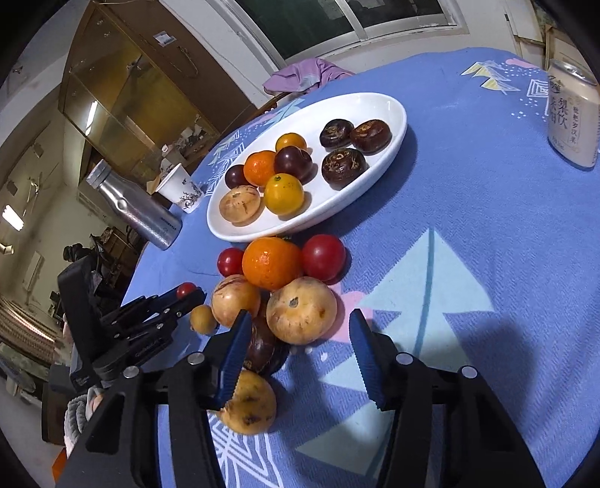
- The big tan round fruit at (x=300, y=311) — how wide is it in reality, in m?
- 0.043 m
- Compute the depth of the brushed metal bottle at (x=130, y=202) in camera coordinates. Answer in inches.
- 12.3 in
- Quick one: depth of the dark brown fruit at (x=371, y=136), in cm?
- 18.7 cm
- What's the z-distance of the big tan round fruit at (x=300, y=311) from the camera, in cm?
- 13.2 cm
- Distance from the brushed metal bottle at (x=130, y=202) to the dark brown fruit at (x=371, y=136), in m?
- 0.385 m
